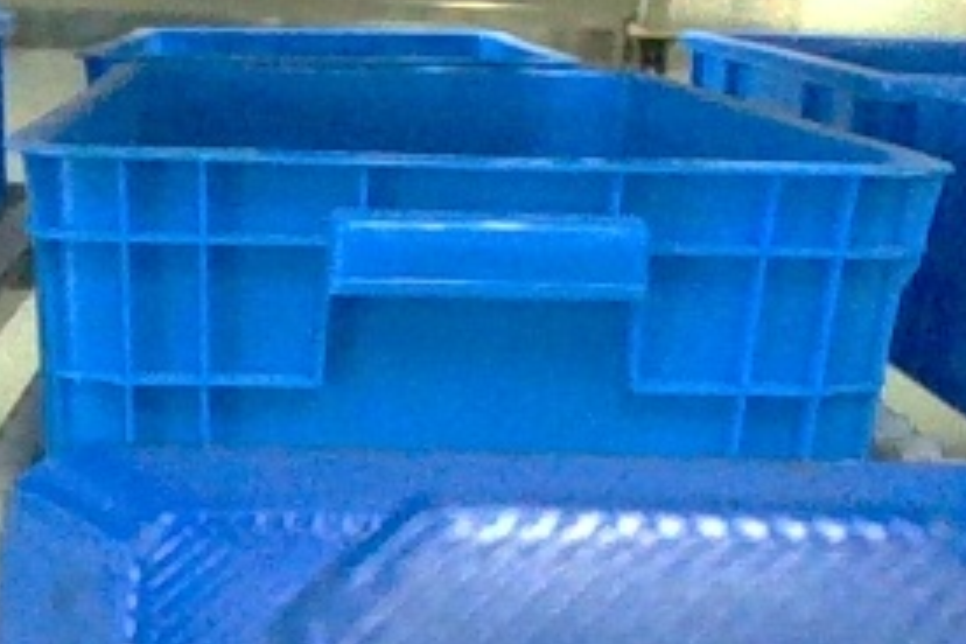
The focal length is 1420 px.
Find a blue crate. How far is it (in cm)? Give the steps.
Position in the image: (285, 253)
Edges: (35, 252), (910, 263)
Apparent size = √((910 - 35)² + (263 - 252)²) = 875 px
Real size ≈ 29.5 cm
Depth = focal length × real size / apparent size = 1420 × 29.5 / 875 = 47.9 cm
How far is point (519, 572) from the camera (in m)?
0.080
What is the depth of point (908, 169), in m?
0.464
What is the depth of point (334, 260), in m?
0.456
